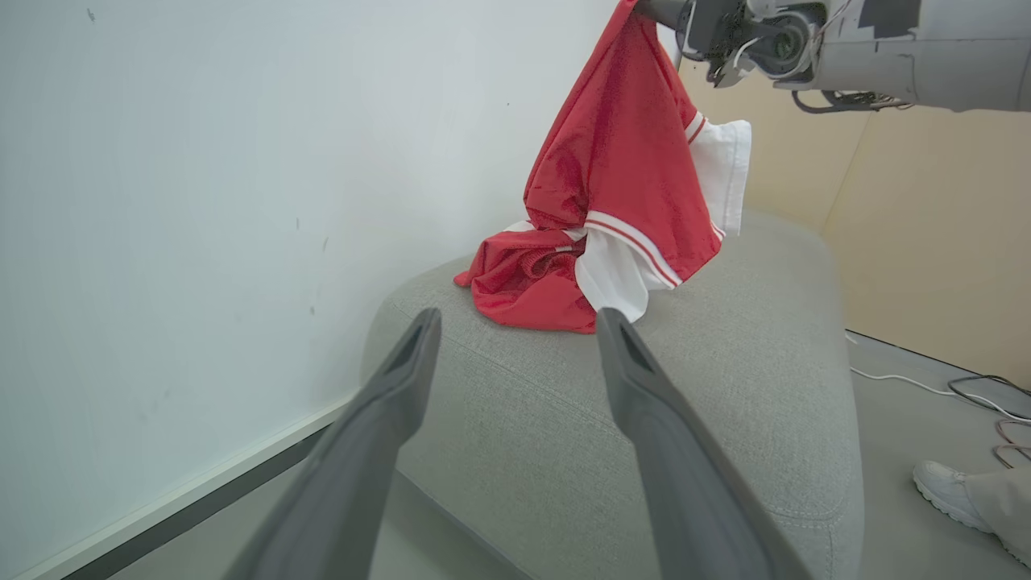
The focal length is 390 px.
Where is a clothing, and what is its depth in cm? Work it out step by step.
Pixel: (621, 234)
Edge pixels: (542, 147), (717, 251)
Size in pixels = sqrt((717 - 542)^2 + (251 - 147)^2) = 204 px
Real size ≈ 19.9 cm
Depth = focal length * real size / size in pixels = 390 * 19.9 / 204 = 38.0 cm
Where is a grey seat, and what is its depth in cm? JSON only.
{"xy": [517, 456], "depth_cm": 38.0}
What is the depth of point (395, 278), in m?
0.66
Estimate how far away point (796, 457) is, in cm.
31.8
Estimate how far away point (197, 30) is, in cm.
34.6
